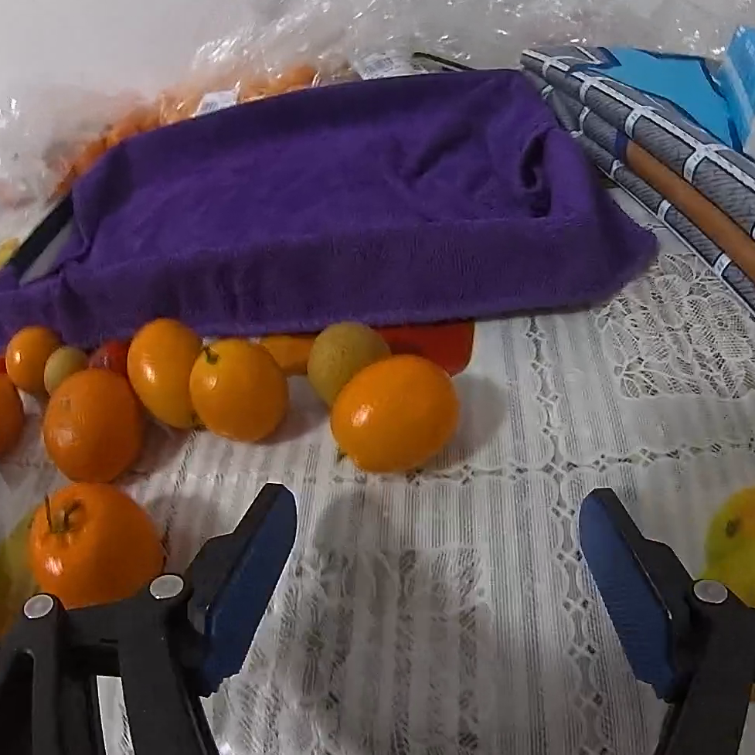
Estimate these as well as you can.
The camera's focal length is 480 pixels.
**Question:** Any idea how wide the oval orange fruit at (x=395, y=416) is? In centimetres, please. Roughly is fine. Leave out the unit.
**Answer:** 4

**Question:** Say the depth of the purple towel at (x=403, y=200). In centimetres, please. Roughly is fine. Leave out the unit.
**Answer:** 23

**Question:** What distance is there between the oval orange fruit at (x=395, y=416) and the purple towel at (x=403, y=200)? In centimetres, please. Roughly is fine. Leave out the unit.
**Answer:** 14

